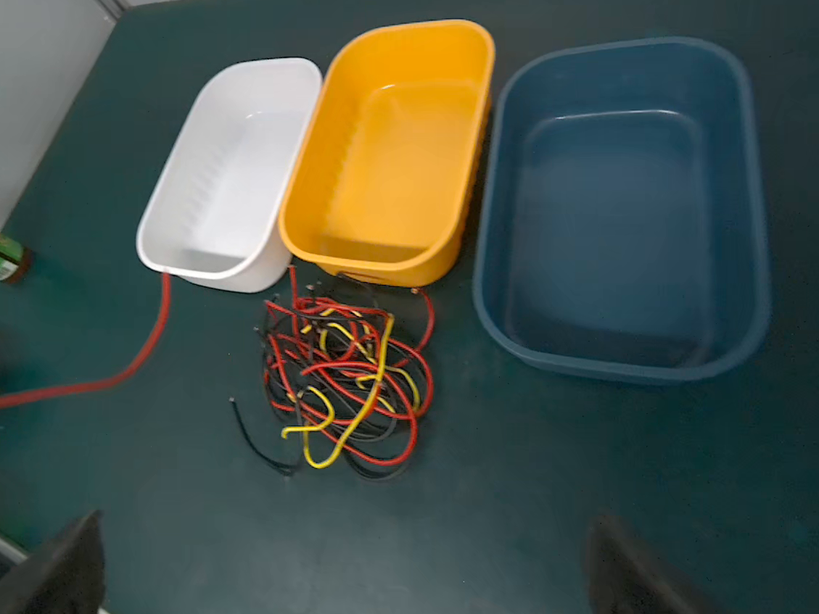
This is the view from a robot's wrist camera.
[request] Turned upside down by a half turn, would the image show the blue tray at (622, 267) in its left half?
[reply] yes
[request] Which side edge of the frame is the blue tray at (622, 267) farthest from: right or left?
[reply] left
